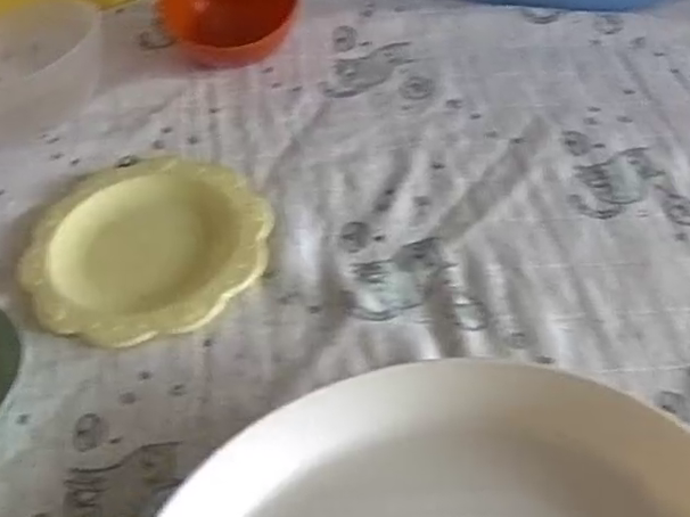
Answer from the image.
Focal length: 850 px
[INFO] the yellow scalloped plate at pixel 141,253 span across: 4.0 in
